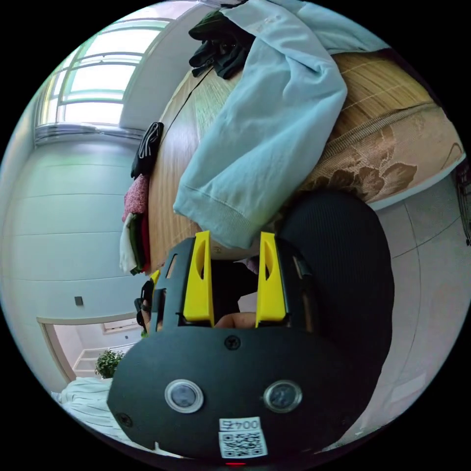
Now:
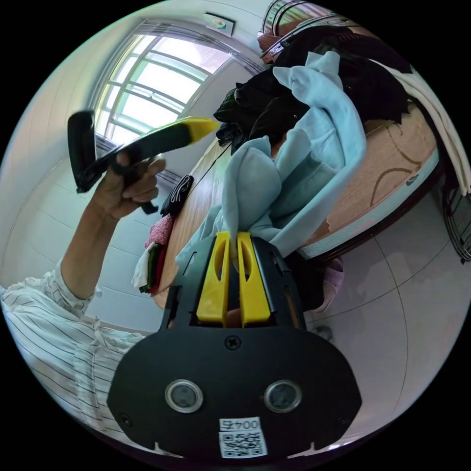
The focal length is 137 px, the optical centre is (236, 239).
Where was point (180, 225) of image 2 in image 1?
[158, 184]
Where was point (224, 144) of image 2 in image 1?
[201, 73]
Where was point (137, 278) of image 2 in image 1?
[124, 262]
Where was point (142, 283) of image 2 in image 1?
[130, 266]
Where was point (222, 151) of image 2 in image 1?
[199, 81]
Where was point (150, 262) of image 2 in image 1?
[132, 239]
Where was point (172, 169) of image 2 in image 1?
[137, 124]
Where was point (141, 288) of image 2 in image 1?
[132, 271]
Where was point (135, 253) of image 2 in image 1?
[115, 229]
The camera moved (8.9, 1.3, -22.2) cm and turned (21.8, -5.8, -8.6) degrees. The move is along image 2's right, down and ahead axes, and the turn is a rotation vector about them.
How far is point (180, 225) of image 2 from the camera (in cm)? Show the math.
Same point in image 1: (158, 184)
Lens distortion: too large to triangulate
Depth ≈ 106.6 cm
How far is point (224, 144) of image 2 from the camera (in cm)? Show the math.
Same point in image 1: (201, 73)
Lens distortion: too large to triangulate
Depth ≈ 100.2 cm
